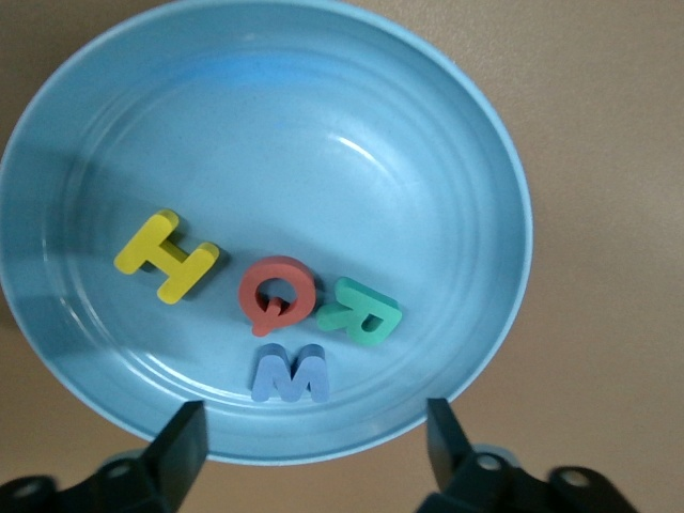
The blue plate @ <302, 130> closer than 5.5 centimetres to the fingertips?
no

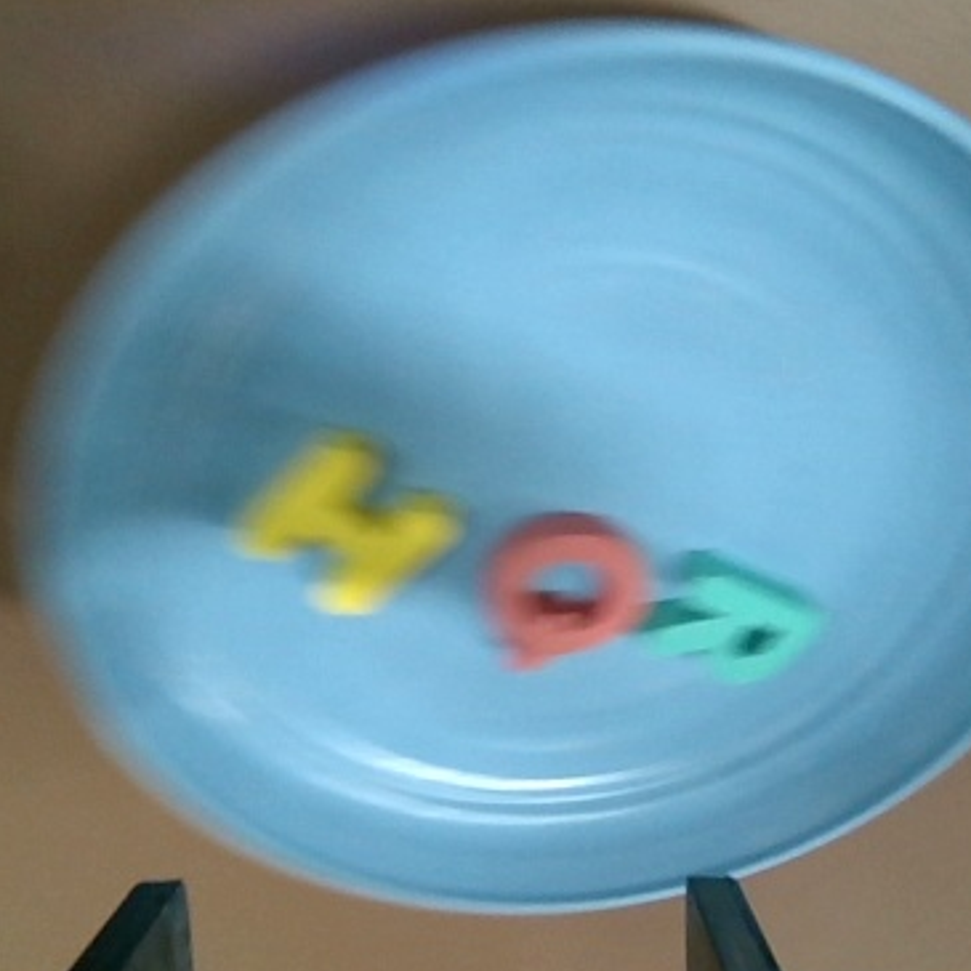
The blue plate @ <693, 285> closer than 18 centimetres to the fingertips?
yes

